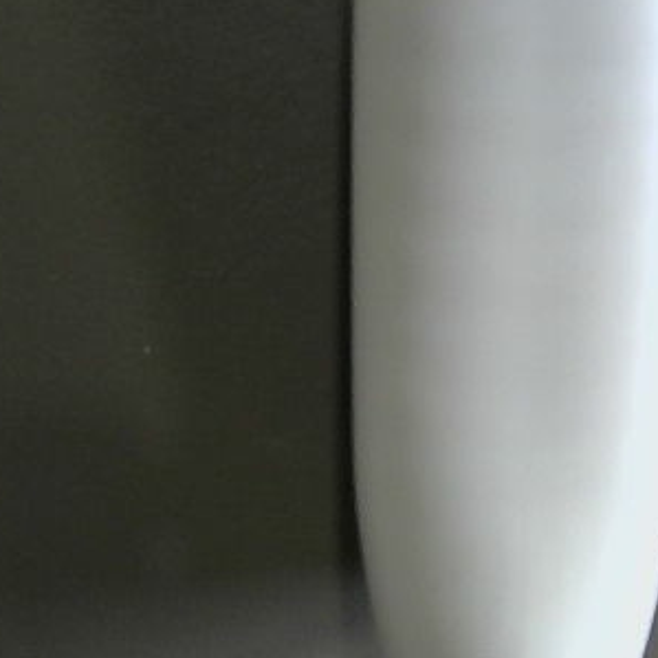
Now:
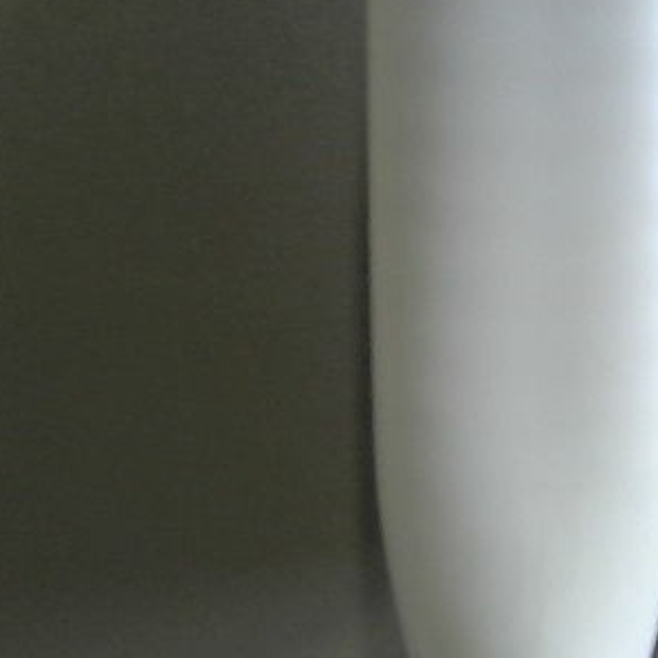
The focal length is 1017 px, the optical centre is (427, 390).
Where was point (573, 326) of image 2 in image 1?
moved
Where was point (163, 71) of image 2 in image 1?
out of view
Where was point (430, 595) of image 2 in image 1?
moved
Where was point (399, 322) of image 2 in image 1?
moved
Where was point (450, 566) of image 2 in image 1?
moved
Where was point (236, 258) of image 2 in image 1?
out of view
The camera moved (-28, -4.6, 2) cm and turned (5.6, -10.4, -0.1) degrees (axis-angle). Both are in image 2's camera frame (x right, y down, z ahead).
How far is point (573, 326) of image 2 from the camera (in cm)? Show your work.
In image 1: it moved, so can't triangulate
Depth by eye ≈ 10.5 cm
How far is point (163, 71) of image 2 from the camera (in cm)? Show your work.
In image 1: out of view, so can't triangulate
Depth by eye ≈ 19.5 cm
